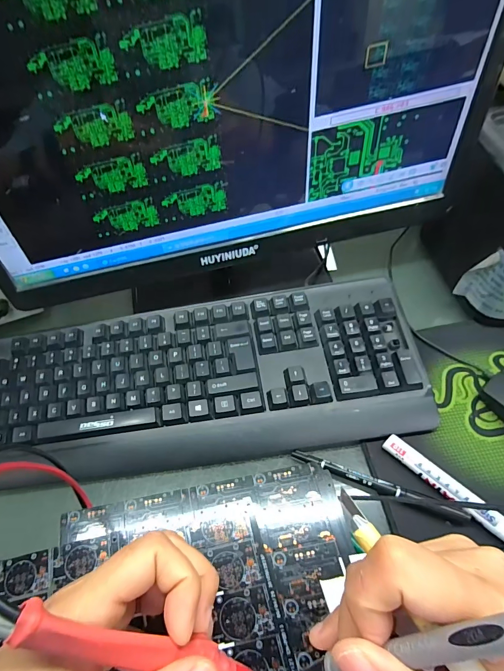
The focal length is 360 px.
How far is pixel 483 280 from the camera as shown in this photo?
1.236ft

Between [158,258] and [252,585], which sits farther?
[158,258]

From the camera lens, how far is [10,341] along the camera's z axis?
353 mm

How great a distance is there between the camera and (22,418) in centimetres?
30.8

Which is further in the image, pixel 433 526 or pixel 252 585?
pixel 433 526

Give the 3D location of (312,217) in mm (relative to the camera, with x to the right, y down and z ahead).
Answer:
(53, -103, 369)

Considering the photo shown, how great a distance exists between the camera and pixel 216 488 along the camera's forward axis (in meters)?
0.214

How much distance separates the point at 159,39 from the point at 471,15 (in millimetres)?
209

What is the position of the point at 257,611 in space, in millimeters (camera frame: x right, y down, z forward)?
(3, 148, 167)

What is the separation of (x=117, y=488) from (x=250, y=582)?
17.4 cm

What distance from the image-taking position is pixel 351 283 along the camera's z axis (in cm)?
39.2

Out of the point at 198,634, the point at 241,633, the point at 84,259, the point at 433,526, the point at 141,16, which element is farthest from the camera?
the point at 84,259

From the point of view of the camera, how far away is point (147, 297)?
43.2 cm

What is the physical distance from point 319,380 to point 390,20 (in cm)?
24.9

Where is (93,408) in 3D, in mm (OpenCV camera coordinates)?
(-150, 71, 314)

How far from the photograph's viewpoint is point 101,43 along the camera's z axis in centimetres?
25.5

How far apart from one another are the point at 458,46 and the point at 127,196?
261 mm

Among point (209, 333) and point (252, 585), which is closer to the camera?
point (252, 585)

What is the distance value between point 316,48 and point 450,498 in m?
0.339

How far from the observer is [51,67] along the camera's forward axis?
0.254 m

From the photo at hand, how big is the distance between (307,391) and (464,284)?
202 millimetres

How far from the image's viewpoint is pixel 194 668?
114mm

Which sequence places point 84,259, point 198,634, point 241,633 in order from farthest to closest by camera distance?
point 84,259 → point 241,633 → point 198,634
